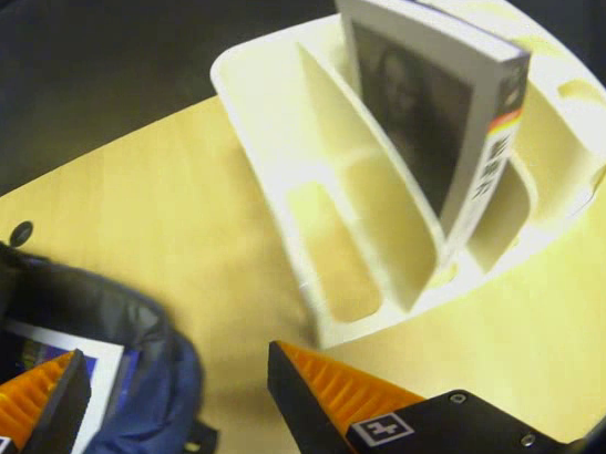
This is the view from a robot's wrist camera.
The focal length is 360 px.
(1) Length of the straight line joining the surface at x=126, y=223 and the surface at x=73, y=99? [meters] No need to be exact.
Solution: 0.23
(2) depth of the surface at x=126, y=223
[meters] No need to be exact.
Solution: 0.43
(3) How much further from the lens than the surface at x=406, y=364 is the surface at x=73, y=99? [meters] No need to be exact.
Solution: 0.11
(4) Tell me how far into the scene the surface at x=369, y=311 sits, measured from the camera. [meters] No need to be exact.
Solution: 0.35
